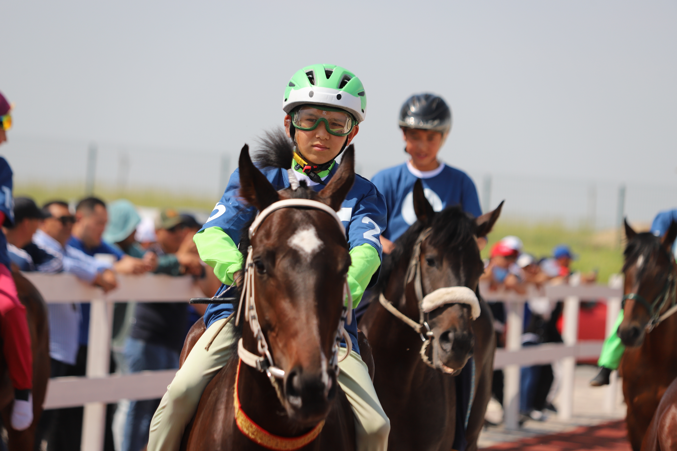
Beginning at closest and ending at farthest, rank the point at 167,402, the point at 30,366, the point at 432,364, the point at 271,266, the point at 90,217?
the point at 271,266 < the point at 167,402 < the point at 432,364 < the point at 30,366 < the point at 90,217

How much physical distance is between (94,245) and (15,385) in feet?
14.8

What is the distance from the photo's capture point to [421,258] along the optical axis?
8.66 metres

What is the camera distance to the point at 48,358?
404 inches

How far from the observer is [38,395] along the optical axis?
9914mm

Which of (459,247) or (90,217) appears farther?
(90,217)

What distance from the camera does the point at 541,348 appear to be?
18.8 m

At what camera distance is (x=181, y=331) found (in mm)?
12445

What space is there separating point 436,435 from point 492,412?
12402 millimetres

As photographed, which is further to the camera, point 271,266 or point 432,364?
point 432,364

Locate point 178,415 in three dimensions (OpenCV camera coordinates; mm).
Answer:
(-643, 763, 5465)

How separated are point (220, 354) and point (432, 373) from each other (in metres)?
3.20

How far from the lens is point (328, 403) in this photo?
395 cm

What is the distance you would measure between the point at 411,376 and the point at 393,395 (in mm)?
165

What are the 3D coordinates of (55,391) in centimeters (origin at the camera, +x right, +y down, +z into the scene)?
(-216, 127, 1044)

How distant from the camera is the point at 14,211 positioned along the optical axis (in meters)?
10.8

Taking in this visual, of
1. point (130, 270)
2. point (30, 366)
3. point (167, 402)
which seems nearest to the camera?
point (167, 402)

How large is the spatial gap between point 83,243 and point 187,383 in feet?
27.5

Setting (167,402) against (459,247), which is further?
(459,247)

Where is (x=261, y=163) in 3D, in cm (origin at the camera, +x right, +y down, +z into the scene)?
(-36, -28, 627)

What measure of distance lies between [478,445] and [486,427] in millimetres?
2316

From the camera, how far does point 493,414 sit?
794 inches

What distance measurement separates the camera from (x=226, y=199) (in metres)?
5.76
